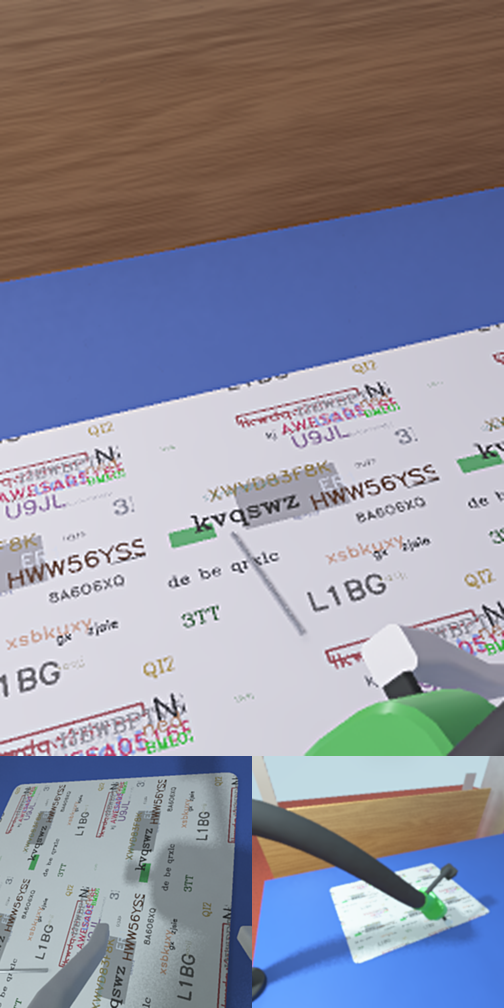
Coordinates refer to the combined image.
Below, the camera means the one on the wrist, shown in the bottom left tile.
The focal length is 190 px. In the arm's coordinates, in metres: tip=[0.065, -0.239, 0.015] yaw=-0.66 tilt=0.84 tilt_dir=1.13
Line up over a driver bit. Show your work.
Driver bit: pixel (21, 971)
Spot straight below the gripper: (178, 937)
Offset right in the image ≈ -0.178 m
Offset up in the image ≈ -0.037 m
Image right, in the arm's axes = (cos(yaw), sin(yaw)) = (cos(-0.66), sin(-0.66)) = (0.790, -0.613)
Image up, in the arm's axes = (-sin(yaw), cos(yaw)) = (0.613, 0.790)
Move = offset right × image right + offset up × image up = -0.178 × (0.790, -0.613) + (-0.037) × (0.613, 0.790) = (-0.163, 0.080) m
New position = tip + move = (0.065, -0.239) + (-0.163, 0.080) = (-0.098, -0.159) m
Length of the move = √((-0.163)² + 0.080²) = 0.182 m
Already lined up (within 0.02 m)? 0.182 ≥ 0.02, so no
